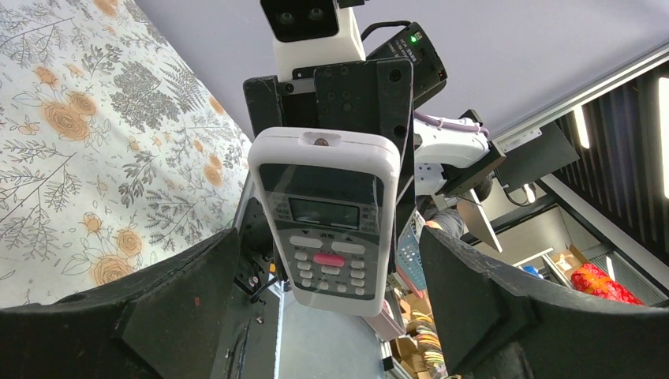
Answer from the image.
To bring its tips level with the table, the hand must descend 23.2 cm.
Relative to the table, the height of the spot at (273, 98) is 22.6 cm.
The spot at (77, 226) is 0.0 cm above the table.
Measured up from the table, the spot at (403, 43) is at 32.1 cm.
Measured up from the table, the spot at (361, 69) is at 28.1 cm.
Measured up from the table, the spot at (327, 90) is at 25.6 cm.
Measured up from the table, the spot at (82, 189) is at 0.0 cm.
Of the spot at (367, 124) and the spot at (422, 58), the spot at (367, 124) is lower.
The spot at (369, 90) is 27.8 cm above the table.
